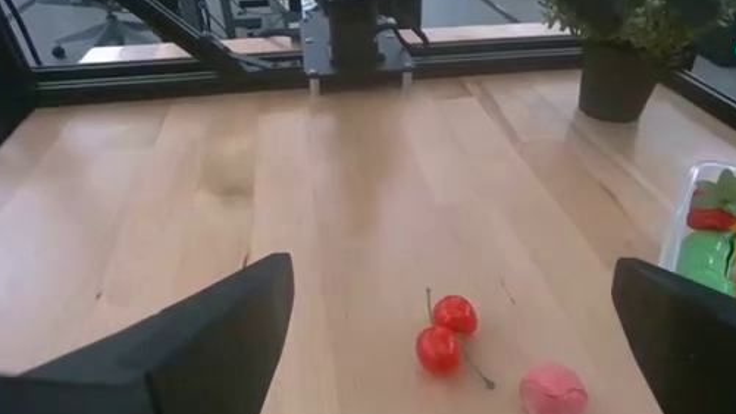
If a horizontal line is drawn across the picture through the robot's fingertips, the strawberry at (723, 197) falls above it.
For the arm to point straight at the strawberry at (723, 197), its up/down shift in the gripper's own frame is 47 millimetres down.
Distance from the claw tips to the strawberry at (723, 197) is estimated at 278 millimetres.
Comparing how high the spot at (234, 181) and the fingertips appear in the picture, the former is higher.
